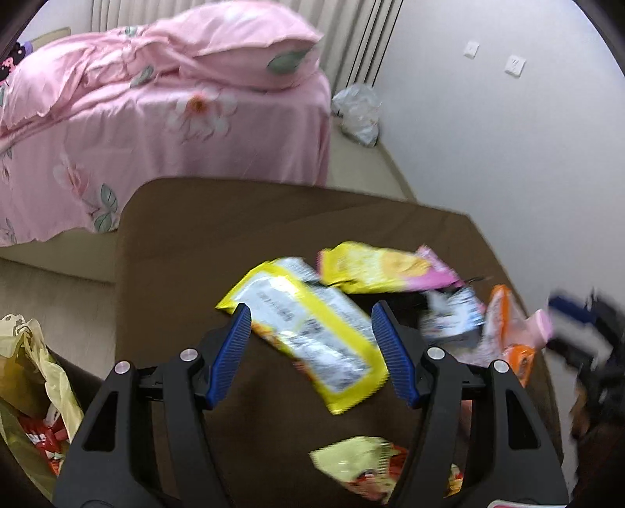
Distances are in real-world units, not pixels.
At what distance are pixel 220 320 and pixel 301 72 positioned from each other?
29.1cm

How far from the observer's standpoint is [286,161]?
33.0cm

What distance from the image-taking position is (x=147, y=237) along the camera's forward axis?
0.172m

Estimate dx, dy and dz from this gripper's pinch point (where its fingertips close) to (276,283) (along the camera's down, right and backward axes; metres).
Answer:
(-0.012, -0.022, -0.029)

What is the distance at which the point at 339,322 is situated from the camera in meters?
0.150

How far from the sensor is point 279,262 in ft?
0.586

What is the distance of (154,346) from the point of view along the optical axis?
0.399 feet

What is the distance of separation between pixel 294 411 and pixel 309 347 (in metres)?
0.044

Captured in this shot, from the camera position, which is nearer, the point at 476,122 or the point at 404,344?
the point at 404,344

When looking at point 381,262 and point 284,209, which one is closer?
point 381,262

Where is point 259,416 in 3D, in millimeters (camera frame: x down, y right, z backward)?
(101, -30, -117)

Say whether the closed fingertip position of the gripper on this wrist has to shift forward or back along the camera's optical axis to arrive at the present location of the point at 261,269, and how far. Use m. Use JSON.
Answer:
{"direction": "forward", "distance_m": 0.040}

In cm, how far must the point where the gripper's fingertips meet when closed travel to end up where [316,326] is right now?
2.2

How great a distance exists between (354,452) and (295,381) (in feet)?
0.204

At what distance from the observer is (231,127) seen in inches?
10.99

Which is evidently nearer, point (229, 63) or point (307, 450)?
point (307, 450)

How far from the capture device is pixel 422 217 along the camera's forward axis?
1.064 ft

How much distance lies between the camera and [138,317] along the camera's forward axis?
129 mm

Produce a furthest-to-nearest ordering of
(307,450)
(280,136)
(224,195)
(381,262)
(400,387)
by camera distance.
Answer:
1. (280,136)
2. (224,195)
3. (381,262)
4. (307,450)
5. (400,387)

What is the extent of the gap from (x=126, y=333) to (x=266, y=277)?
109 mm

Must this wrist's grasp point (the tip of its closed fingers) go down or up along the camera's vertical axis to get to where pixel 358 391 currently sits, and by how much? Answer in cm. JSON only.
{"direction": "down", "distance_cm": 5.5}

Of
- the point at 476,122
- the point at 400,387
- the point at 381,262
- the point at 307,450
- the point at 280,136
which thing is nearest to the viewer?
the point at 400,387

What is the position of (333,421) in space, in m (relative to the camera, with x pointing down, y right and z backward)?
(0.112, 0.015, -0.127)

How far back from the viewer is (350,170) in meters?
1.303

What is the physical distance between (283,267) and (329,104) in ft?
0.969

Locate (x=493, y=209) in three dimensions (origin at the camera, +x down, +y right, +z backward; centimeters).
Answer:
(-15.1, 70.4, -71.0)

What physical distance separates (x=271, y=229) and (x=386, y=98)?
1.773 m
